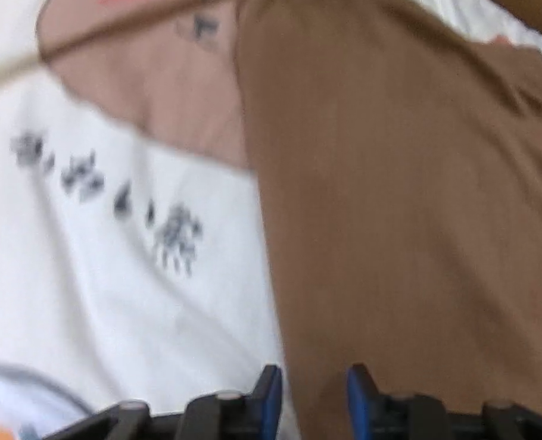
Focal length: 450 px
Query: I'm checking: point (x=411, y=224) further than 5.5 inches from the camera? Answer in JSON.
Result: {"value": true}
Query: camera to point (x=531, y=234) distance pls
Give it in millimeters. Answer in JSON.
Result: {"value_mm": 230}
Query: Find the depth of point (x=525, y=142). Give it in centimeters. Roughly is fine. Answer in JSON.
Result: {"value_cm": 26}
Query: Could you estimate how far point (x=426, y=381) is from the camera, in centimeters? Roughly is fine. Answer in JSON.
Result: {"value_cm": 18}
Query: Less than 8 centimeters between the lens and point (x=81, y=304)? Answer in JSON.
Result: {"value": false}
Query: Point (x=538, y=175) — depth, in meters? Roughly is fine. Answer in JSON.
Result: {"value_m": 0.25}
